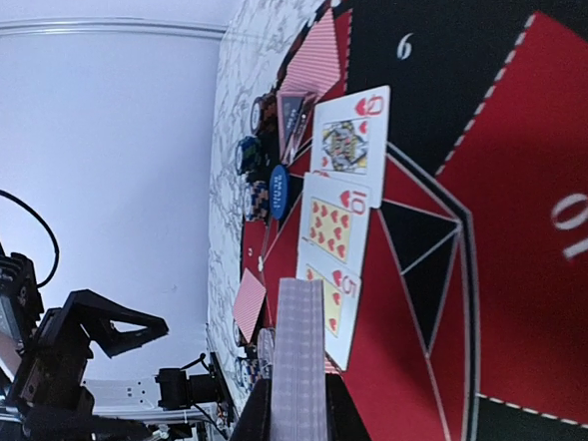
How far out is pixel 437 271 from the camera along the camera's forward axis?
5.16 inches

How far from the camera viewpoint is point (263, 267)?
0.357 meters

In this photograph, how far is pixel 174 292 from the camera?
807 mm

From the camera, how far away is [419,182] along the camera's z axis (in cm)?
14.2

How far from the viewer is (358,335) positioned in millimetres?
183

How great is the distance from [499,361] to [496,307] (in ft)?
0.064

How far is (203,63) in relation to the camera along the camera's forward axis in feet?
2.416

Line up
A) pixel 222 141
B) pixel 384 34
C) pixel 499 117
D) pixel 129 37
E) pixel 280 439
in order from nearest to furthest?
pixel 280 439 → pixel 499 117 → pixel 384 34 → pixel 222 141 → pixel 129 37

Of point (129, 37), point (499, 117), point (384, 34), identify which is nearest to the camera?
point (499, 117)

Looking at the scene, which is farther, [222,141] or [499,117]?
[222,141]

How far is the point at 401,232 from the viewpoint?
15.4cm

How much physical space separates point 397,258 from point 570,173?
9.1 cm

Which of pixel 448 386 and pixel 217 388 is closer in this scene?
pixel 448 386

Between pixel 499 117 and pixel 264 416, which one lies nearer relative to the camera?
pixel 264 416

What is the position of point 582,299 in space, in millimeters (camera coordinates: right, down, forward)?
(82, 23, 72)

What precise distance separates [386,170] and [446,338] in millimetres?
84

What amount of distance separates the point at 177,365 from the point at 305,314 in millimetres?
876

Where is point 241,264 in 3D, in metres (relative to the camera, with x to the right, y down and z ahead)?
(-0.070, 0.059, 0.450)

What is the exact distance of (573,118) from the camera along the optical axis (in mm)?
75

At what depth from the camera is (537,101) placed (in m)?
0.086

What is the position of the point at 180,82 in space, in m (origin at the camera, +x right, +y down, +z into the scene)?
(-0.264, -0.321, 0.728)

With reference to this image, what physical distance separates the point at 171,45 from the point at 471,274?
81.6 centimetres

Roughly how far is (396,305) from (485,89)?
0.337 feet
